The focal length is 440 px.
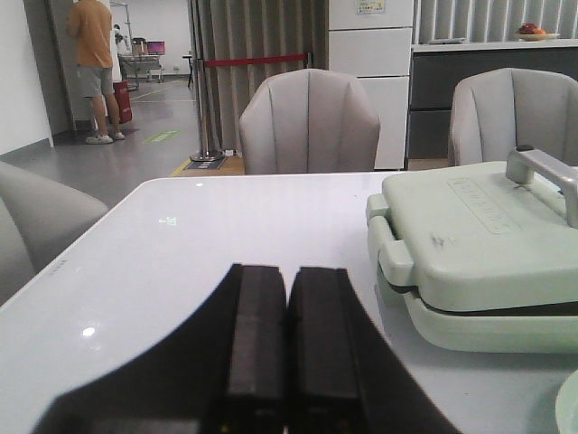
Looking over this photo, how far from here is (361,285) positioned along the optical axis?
505mm

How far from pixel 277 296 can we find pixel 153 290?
17.69 inches

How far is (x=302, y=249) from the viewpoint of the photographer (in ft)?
1.99

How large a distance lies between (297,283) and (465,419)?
0.29 metres

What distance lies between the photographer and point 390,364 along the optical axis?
0.254 ft

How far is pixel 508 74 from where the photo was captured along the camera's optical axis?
1.35 metres

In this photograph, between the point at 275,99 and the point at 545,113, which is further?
the point at 275,99

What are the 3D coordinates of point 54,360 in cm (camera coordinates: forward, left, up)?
(40.6, 21.4, -14.8)

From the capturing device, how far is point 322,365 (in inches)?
2.99

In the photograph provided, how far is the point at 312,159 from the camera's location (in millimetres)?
1631

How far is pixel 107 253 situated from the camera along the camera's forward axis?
615 millimetres

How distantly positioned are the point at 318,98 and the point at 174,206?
943 mm

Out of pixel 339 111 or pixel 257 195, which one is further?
pixel 339 111

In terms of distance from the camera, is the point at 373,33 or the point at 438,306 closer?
the point at 438,306

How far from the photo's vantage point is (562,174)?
38.7cm

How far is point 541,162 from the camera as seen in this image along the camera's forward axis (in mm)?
419

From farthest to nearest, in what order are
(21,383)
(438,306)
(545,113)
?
(545,113) > (21,383) > (438,306)

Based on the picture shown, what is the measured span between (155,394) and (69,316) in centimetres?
46.9

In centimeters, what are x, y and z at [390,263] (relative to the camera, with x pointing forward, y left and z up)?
(38.8, -8.8, -5.8)

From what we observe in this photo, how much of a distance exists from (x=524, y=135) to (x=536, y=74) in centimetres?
18.5

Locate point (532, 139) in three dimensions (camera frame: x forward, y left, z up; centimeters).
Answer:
(132.3, -71.8, 16.9)

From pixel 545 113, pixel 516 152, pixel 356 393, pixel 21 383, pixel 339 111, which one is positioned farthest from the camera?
pixel 339 111

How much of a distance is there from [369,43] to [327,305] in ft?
10.55
